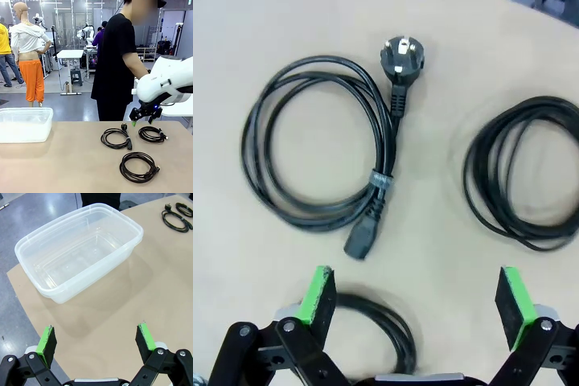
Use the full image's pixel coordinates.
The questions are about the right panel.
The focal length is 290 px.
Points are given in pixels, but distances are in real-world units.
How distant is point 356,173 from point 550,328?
21.3 centimetres

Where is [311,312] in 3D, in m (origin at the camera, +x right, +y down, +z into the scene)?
(-0.029, 0.046, 0.104)

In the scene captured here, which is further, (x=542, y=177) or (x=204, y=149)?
(x=204, y=149)

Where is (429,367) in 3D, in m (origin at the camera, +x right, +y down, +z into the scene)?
(0.045, 0.195, 0.283)

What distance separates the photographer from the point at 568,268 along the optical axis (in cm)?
24.9

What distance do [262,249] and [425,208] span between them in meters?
0.177

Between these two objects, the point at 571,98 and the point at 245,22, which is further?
the point at 245,22

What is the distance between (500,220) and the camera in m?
0.243

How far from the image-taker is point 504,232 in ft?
0.808

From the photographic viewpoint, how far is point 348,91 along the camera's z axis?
10.20 inches

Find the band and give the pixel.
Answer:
(381, 181)

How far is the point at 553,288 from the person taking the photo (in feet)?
0.830

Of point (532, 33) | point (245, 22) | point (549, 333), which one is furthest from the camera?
point (245, 22)

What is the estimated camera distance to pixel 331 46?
256mm

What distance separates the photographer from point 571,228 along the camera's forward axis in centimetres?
23.0

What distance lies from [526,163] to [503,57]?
0.102 meters

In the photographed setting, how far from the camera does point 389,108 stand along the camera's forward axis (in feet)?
0.836

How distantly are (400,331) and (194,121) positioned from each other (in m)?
0.329
